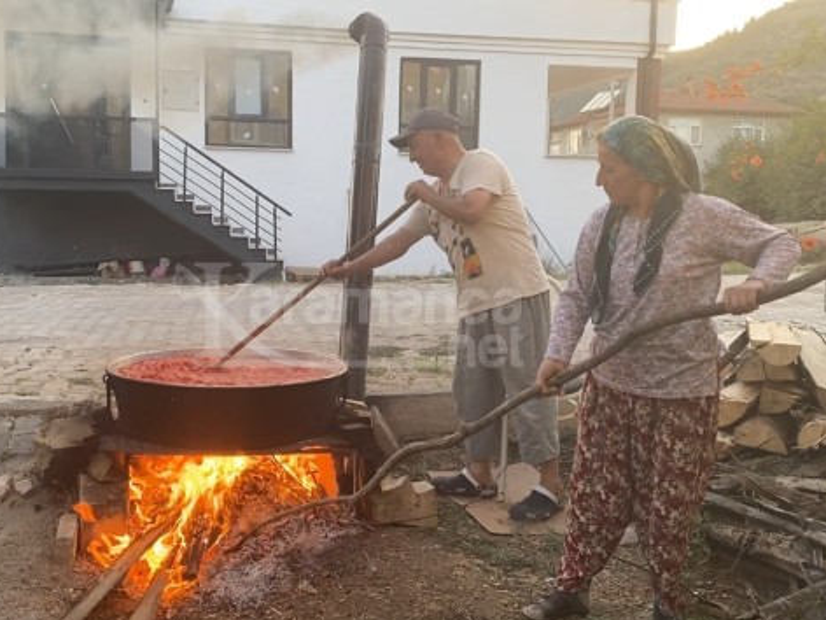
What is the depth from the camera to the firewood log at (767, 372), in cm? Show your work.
Edges: (735, 367), (796, 367)
True size across the line of sight ≈ 31.5 cm
Apparent size = 796 − 735 = 61 px
Focal length ≈ 870 px
Distance = focal length × true size / apparent size = 870 × 31.5 / 61 = 449.3 cm
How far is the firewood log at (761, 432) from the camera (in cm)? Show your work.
Edges: (731, 435), (790, 444)
True size across the line of sight ≈ 30.2 cm
Apparent size = √((790 − 731)² + (444 − 435)²) = 60 px
Distance = focal length × true size / apparent size = 870 × 30.2 / 60 = 437.9 cm
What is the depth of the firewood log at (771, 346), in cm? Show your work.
Edges: (750, 344), (801, 344)
True size across the line of sight ≈ 25.6 cm
Apparent size = 801 − 750 = 51 px
Distance = focal length × true size / apparent size = 870 × 25.6 / 51 = 436.7 cm
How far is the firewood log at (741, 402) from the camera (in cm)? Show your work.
Edges: (736, 381), (736, 423)
True size across the line of sight ≈ 21.6 cm
Apparent size = 423 − 381 = 42 px
Distance = focal length × true size / apparent size = 870 × 21.6 / 42 = 447.4 cm
